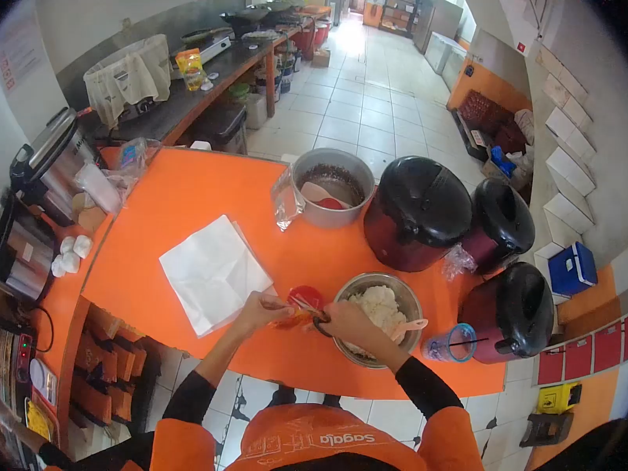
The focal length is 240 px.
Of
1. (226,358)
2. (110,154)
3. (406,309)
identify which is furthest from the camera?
(110,154)

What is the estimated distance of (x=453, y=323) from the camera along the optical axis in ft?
2.028

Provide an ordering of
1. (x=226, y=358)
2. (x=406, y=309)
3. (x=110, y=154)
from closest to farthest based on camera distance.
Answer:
(x=226, y=358), (x=406, y=309), (x=110, y=154)

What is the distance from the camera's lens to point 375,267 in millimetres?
728

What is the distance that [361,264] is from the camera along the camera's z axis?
72.7 centimetres

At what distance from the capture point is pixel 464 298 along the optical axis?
743 mm

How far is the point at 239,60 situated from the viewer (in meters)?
1.434

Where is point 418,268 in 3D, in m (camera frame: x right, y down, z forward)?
(0.324, 0.100, 0.688)

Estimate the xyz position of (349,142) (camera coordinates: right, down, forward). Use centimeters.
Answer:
(36.8, -94.1, 229.6)

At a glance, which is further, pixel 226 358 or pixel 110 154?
pixel 110 154

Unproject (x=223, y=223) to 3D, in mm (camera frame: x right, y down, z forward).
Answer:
(-270, -37, 686)

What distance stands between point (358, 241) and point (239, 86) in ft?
6.812

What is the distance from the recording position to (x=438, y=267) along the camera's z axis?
2.300 ft

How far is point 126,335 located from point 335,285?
3.498 ft

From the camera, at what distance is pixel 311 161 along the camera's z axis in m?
0.735

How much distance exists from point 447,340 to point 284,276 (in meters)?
0.483

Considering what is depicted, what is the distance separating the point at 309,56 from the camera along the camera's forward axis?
287.8cm

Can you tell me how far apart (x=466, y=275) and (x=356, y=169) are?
53.4 cm

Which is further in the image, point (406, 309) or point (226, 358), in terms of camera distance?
point (406, 309)

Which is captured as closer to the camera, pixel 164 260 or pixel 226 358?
pixel 226 358

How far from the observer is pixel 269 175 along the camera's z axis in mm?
776

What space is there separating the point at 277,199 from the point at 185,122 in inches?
29.58

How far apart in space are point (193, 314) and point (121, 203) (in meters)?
0.494
